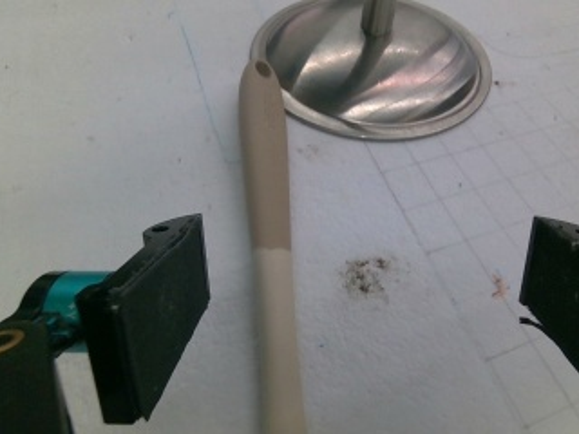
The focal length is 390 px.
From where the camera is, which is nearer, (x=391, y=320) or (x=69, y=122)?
(x=391, y=320)

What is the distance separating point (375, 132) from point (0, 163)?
184 mm

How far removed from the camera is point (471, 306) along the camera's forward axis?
15.1cm

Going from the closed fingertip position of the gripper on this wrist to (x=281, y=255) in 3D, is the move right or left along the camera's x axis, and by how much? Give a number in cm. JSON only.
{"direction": "left", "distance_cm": 2.3}

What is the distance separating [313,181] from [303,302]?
0.06 m

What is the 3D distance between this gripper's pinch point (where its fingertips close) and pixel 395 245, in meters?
0.06

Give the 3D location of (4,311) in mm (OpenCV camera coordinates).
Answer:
(-108, 36, 159)

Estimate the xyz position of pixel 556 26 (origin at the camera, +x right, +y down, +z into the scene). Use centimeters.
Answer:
(19.0, -13.6, 26.1)

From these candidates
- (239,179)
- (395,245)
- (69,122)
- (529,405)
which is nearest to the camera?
(529,405)

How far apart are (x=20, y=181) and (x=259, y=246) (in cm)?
12.0

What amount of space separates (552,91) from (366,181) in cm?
14.0

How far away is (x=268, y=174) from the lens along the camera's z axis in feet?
0.59

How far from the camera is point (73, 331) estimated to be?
0.07 meters

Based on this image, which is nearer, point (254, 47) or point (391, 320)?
point (391, 320)

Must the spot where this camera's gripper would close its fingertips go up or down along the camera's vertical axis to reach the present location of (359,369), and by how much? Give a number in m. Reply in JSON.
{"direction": "down", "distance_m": 0.048}

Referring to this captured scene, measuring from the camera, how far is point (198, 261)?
0.316 feet

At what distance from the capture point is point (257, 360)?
0.14 m

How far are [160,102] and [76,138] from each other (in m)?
0.05

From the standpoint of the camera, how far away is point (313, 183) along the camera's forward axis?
0.619 ft

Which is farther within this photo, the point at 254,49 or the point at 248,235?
the point at 254,49

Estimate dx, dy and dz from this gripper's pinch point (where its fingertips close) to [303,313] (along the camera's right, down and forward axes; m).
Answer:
(-0.015, 0.030, 0.041)

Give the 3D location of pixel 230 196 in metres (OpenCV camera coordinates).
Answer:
(-0.027, -0.010, 0.186)

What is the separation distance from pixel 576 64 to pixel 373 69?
139 mm

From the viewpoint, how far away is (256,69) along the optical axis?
0.675ft

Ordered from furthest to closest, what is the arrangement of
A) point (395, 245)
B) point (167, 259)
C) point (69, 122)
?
1. point (69, 122)
2. point (395, 245)
3. point (167, 259)

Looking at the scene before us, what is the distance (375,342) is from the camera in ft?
0.48

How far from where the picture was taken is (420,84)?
0.715 ft
